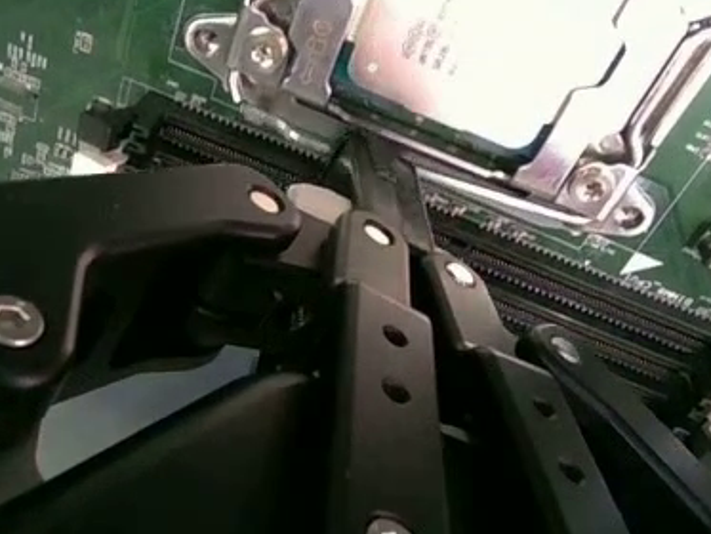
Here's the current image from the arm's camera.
Compared with the spot at x=351, y=397, is the spot at x=467, y=424 farther from the camera?
yes
Give the depth of the spot at x=90, y=134 relative to the camera.
148 mm
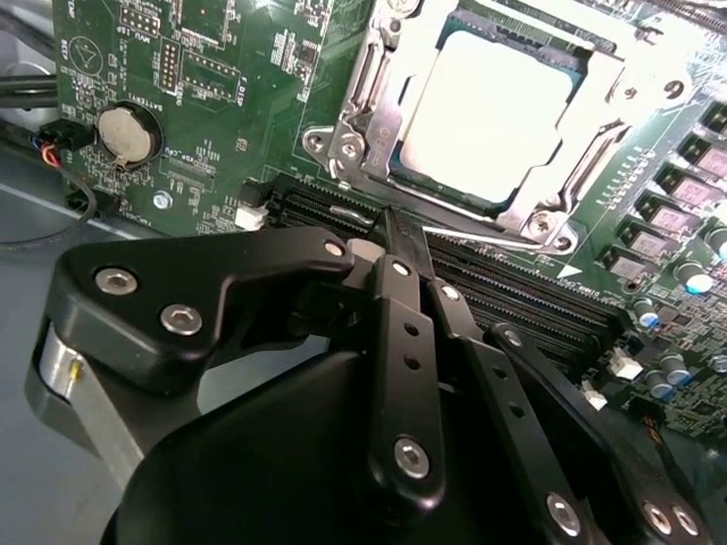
Compared with the spot at x=595, y=39, is the spot at x=576, y=358 farther from the camera?
yes
Give the depth of the spot at x=245, y=151 relative to the camera.
164 mm
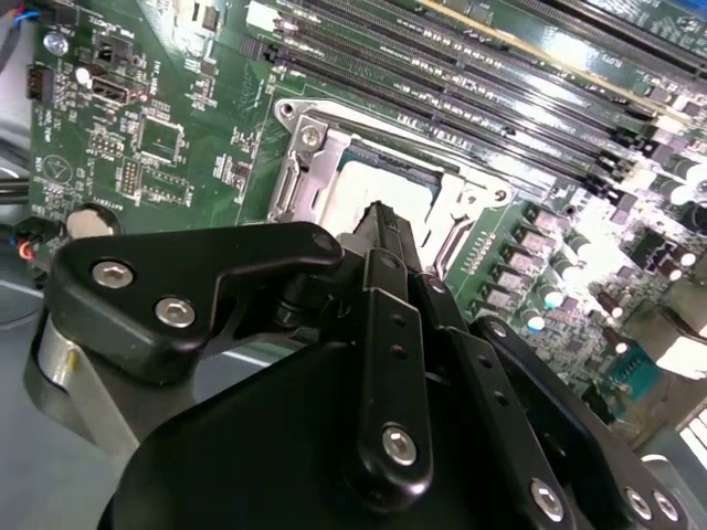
Compared with the spot at x=502, y=300, is the spot at x=430, y=75 farther from the camera?
no
Give the depth of the spot at x=577, y=311 relative to the camera.
213 mm
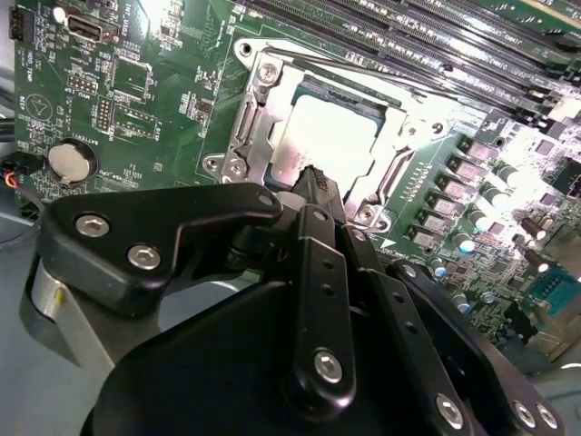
Compared with the spot at x=432, y=48, is the spot at x=540, y=180 farther from the camera?
yes
Give the depth of the spot at x=447, y=313 relative to the camera.
108 mm
